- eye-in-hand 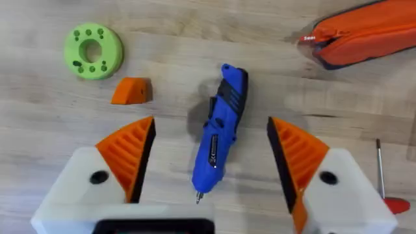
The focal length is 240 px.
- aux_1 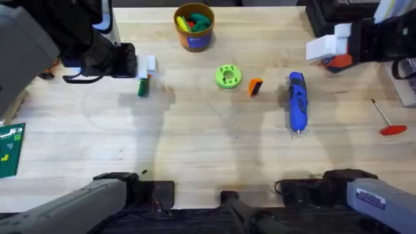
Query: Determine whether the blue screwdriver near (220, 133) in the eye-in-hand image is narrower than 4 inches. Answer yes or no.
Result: yes
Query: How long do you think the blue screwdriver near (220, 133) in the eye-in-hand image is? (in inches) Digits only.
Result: 7.8
